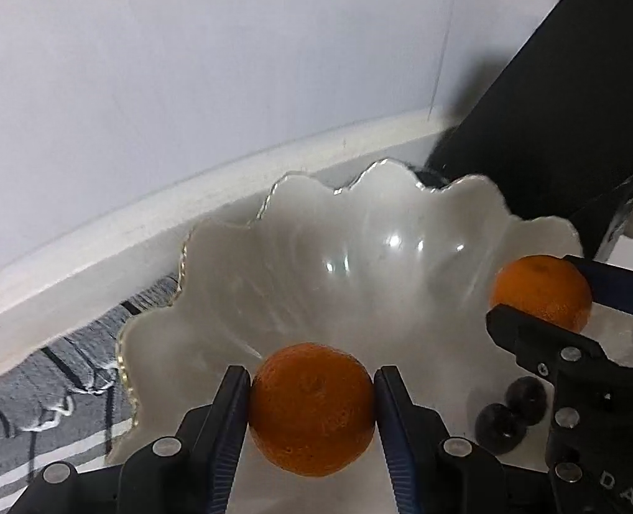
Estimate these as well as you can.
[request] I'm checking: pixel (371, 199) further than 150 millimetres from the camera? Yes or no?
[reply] Yes
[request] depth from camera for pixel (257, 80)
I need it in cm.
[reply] Approx. 21.0 centimetres
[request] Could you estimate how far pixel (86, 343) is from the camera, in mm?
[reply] Approx. 208 millimetres
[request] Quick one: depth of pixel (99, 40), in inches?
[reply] Approx. 5.5 inches
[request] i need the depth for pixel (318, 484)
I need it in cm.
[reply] Approx. 16.6 centimetres
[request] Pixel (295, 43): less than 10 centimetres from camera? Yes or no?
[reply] No
